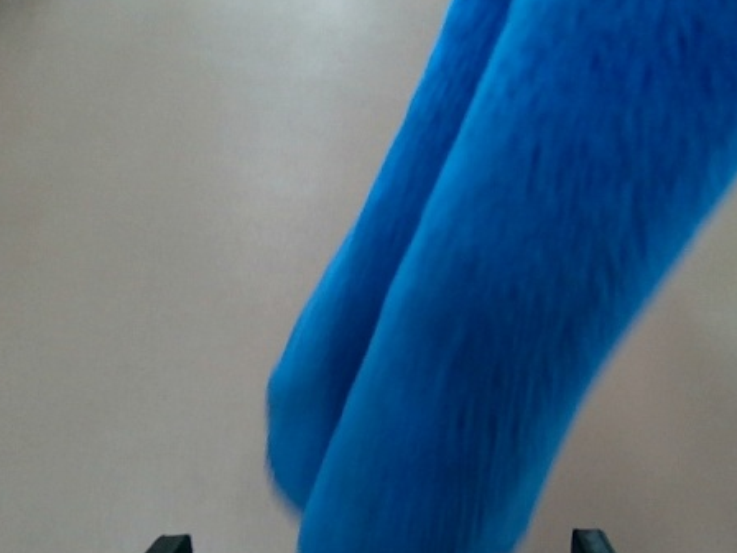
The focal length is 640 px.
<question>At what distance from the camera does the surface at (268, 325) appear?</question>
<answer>43.7 centimetres from the camera.</answer>
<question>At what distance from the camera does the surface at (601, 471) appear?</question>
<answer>38.7 centimetres from the camera.</answer>
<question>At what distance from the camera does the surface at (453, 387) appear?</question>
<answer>13.2 centimetres from the camera.</answer>
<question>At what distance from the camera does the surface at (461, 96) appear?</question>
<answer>14.9 centimetres from the camera.</answer>
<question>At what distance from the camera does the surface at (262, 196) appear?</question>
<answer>53.8 centimetres from the camera.</answer>
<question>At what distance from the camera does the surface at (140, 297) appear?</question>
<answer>43.8 centimetres from the camera.</answer>
